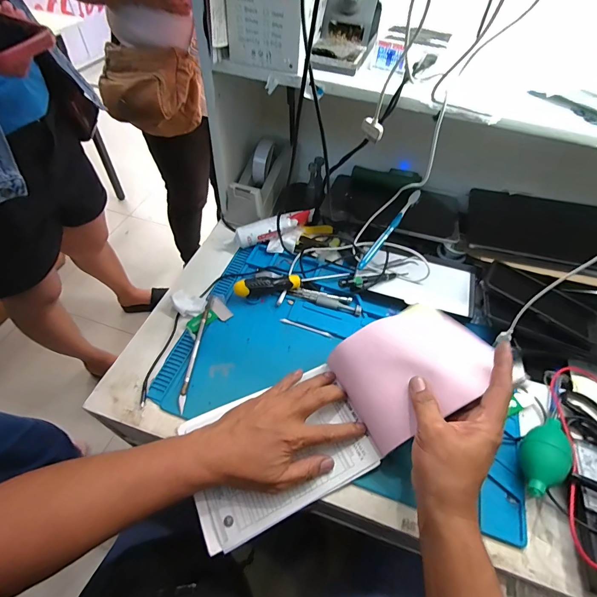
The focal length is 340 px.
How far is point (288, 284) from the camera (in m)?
0.535
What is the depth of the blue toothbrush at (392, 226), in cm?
57.1
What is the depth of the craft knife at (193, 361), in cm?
48.6
